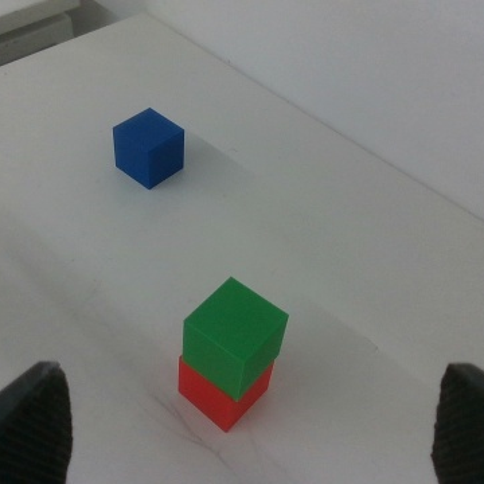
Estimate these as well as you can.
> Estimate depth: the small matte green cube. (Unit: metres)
about 0.384m
